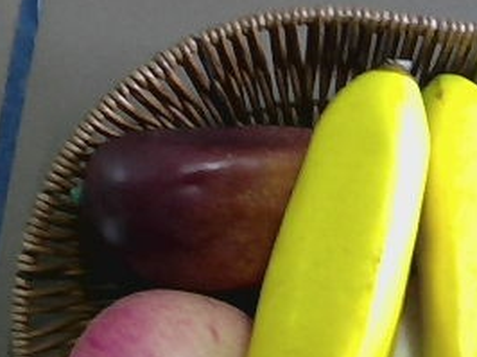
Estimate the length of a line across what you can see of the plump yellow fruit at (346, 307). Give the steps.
Actual size ≈ 4.1 cm
Endpoints: (261, 293), (399, 316)
Apparent size = √((399 - 261)² + (316 - 293)²) = 140 px
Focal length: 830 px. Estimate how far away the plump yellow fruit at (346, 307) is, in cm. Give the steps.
Distance from the camera = focal length × actual size / apparent size = 830 × 4.1 / 140 = 24.3 cm
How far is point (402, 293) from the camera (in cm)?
24.8
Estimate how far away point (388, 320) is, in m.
0.243
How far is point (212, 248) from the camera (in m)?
0.292
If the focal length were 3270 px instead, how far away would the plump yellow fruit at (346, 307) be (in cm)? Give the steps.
Distance from the camera = focal length × actual size / apparent size = 3270 × 4.1 / 140 = 95.8 cm
